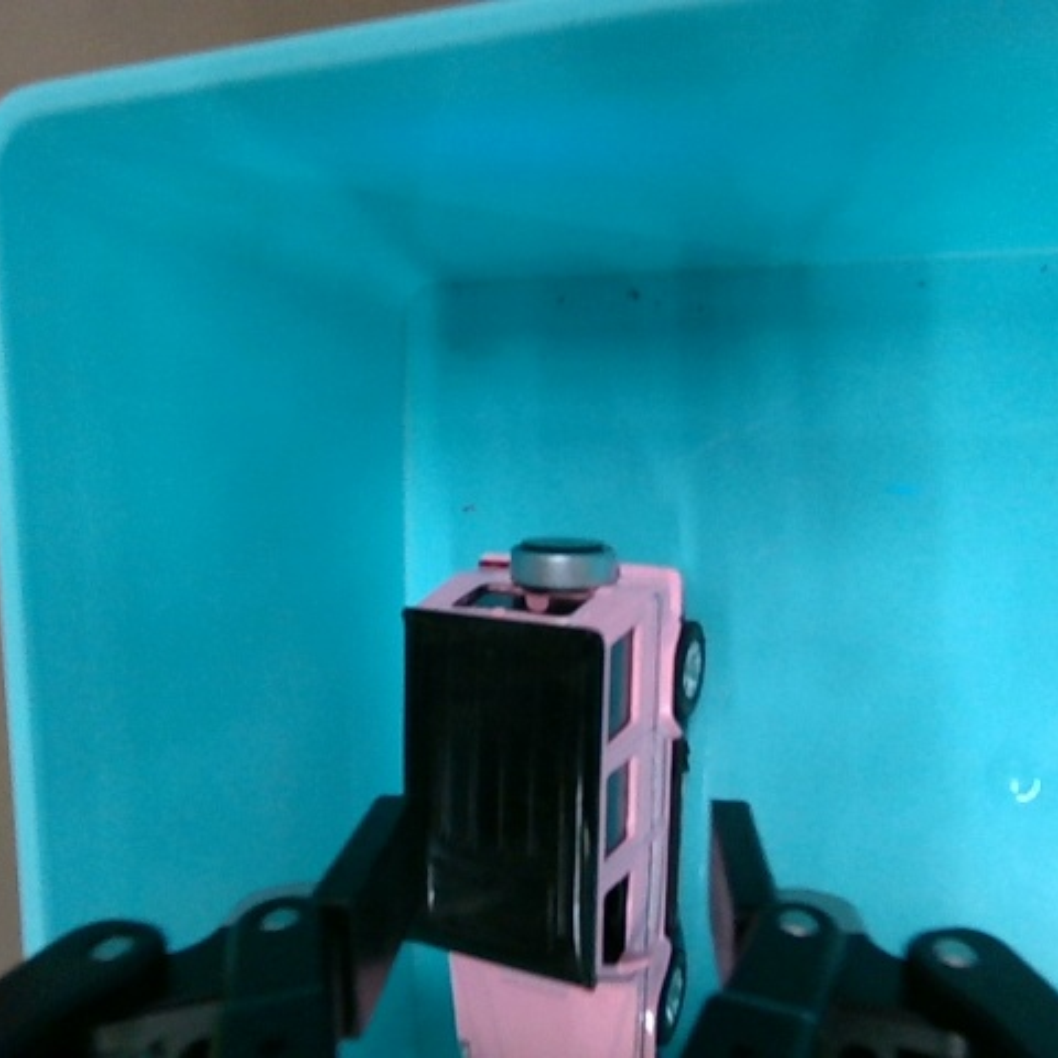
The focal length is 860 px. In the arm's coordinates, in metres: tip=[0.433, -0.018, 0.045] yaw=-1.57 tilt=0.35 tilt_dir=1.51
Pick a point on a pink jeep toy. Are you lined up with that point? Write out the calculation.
Pink jeep toy: at (556, 660)
Where the gripper would land: (566, 842)
Gap right in the picture ~ 0.003 m
Gap up in the picture ~ 0.038 m
Picture right, in the arm's axes = (cos(yaw), sin(yaw)) = (cos(-1.57), sin(-1.57)) = (0.001, -1.000)
Picture up, in the arm's axes = (-sin(yaw), cos(yaw)) = (1.000, 0.001)
Move = gap right * picture right + gap up * picture up = 0.003 * (0.001, -1.000) + 0.038 * (1.000, 0.001) = (0.038, -0.003) m
New position = tip + move = (0.433, -0.018) + (0.038, -0.003) = (0.471, -0.021) m
Distance to move = sqrt(0.038**2 + (-0.003)**2) = 0.038 m
Lined up (within 0.02 m)? 0.038 >= 0.02, so no
